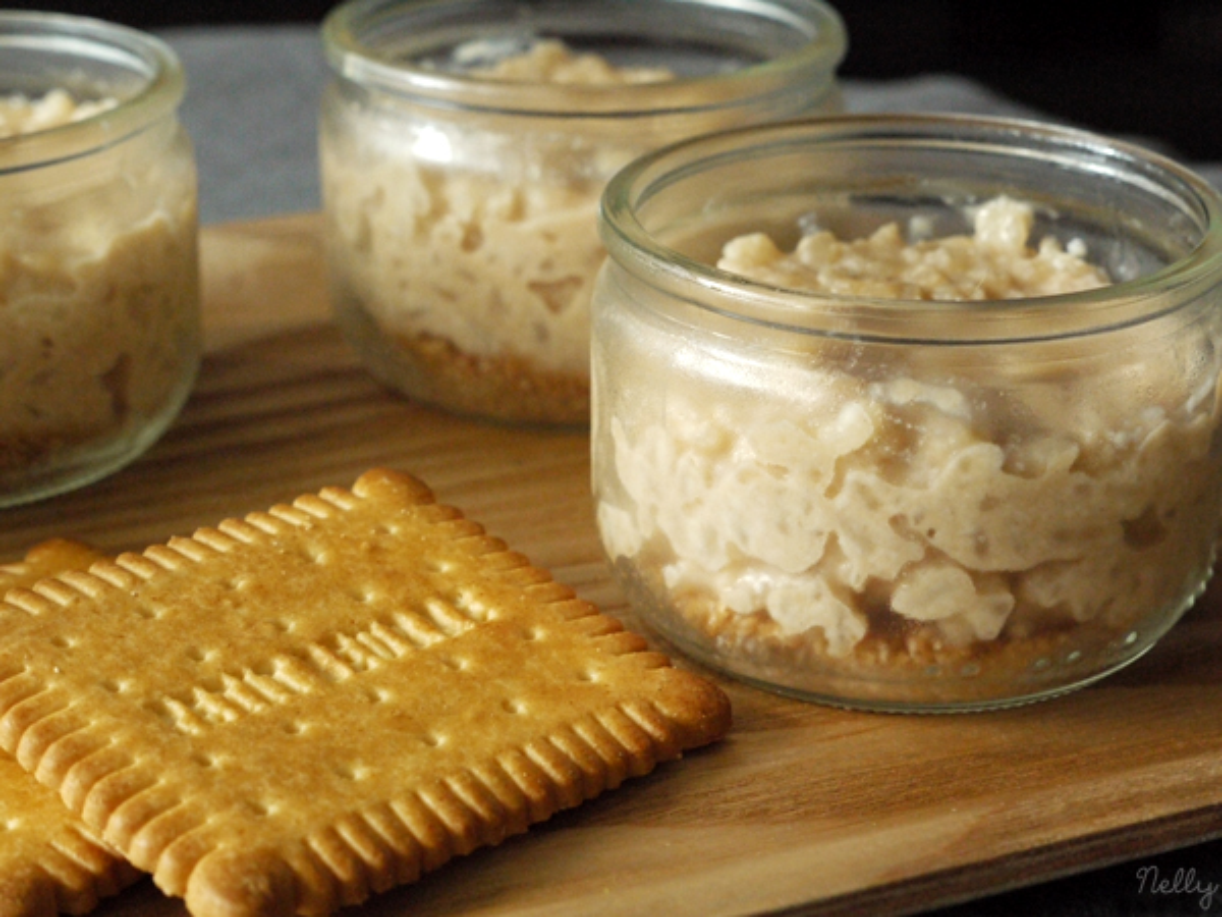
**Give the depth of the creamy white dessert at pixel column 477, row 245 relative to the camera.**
around 36.5 centimetres

